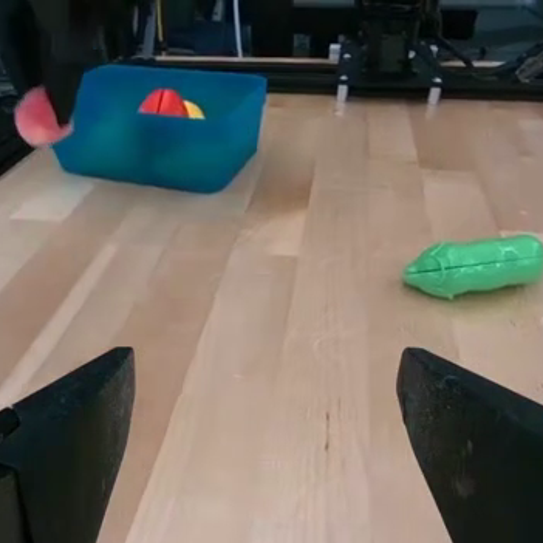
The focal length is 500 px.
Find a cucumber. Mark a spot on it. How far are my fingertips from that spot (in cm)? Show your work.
Where the fingertips would meet: pixel (270, 371), depth ~ 11.0 cm
Cucumber: pixel (483, 265), depth ~ 29.2 cm
Forward = object depth - fingertip depth = 29.2 - 11.0 = 18.2 cm
Right of the fingertips ~ 14.2 cm
Down from the fingertips ~ -3.0 cm
Straight-line distance = sqrt(forward**2 + right**2 + down**2) = sqrt(18.2**2 + 14.2**2 + (-3.0)**2) = 23.3 cm
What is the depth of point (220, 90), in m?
0.479
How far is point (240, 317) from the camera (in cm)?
29.5
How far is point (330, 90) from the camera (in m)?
0.618
